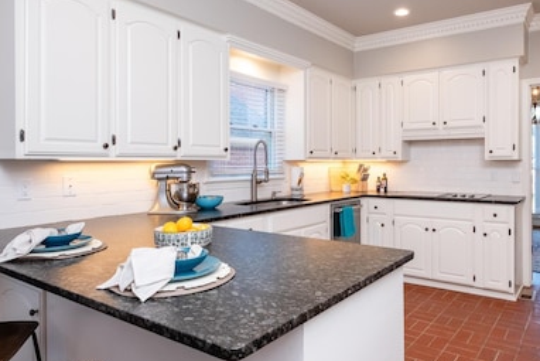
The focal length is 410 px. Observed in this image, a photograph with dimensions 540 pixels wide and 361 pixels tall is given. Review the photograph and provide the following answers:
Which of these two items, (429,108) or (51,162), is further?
(429,108)

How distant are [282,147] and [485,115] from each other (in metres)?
2.07

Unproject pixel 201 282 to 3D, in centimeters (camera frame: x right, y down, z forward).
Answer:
(-20, 30, 125)

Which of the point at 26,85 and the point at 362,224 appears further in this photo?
the point at 362,224

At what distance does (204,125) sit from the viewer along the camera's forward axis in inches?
121

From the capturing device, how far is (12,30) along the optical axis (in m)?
2.20

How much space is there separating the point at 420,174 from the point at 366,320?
3.58 meters

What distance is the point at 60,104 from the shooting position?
7.63ft

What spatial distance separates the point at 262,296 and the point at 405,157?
3.77 meters

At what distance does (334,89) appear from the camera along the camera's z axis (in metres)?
4.46

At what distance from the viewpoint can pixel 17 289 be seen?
2.03m

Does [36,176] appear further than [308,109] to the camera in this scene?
No

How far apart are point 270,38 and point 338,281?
2862 mm

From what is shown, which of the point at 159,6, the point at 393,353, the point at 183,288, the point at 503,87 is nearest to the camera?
the point at 183,288

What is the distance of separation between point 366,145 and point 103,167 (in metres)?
2.92

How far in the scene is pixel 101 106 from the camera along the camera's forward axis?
2.49 meters

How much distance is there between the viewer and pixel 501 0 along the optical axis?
337 centimetres

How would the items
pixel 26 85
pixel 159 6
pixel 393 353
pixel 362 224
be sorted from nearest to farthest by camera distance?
1. pixel 393 353
2. pixel 26 85
3. pixel 159 6
4. pixel 362 224

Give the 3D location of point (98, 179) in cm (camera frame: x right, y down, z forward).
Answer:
(-110, -2, 280)

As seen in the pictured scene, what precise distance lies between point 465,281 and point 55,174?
11.4ft

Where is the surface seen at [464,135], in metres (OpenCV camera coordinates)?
(2.00, -0.47, 3.94)

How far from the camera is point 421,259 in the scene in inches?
156

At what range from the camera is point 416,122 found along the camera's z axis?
13.9ft
